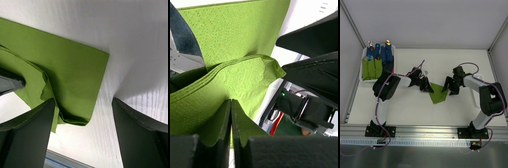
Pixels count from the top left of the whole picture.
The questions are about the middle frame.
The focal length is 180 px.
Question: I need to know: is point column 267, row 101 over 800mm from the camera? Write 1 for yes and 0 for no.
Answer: 0

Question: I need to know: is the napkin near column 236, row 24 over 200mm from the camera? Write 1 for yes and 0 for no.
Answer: 0

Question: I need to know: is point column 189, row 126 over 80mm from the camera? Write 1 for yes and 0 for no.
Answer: 1

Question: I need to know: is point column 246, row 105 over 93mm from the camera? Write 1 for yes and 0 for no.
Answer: 1

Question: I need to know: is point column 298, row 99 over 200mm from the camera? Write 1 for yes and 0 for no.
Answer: 1

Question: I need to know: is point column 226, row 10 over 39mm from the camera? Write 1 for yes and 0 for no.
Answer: 1

